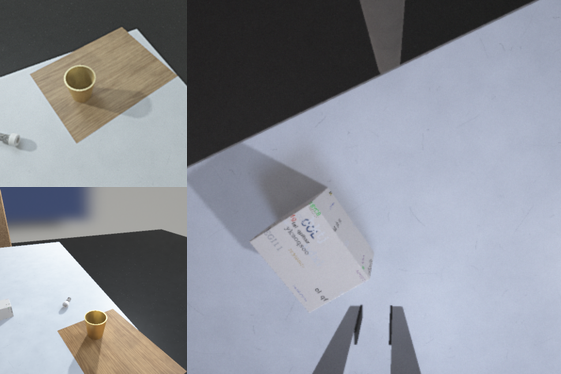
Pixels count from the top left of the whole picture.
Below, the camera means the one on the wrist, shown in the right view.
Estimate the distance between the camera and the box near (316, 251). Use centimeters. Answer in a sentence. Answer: The box near (316, 251) is at a depth of 23.0 cm.
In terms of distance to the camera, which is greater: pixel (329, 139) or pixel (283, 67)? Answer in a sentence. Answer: Of pixel (329, 139) and pixel (283, 67), the more remote from the camera is pixel (283, 67).
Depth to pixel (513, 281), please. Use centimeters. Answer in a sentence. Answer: The camera sees pixel (513, 281) at a depth of 27.9 cm.
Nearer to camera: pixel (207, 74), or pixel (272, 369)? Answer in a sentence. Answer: For pixel (207, 74) versus pixel (272, 369), closer to the camera is pixel (272, 369).
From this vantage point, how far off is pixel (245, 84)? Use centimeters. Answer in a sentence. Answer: The distance from the camera to pixel (245, 84) is 109.2 cm.
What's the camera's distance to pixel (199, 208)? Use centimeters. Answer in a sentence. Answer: Pixel (199, 208) has a depth from the camera of 29.1 cm.
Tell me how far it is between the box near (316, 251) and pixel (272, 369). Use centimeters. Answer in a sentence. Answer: The real-world distance between the box near (316, 251) and pixel (272, 369) is approximately 23.2 cm.
